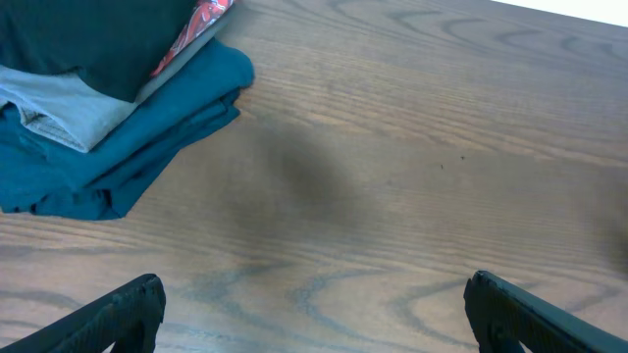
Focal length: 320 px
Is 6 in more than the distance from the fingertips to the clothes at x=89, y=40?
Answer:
No
